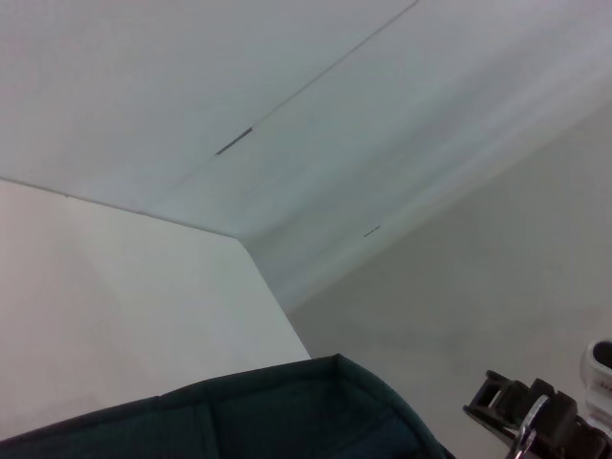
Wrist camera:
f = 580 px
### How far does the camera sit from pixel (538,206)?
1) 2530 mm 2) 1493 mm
2

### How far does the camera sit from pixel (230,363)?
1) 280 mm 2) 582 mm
2

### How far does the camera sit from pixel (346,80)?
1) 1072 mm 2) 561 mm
2

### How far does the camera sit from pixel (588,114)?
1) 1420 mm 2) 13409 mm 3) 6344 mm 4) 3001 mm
1

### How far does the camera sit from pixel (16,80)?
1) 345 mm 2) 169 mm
1

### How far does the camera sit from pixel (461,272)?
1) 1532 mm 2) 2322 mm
1

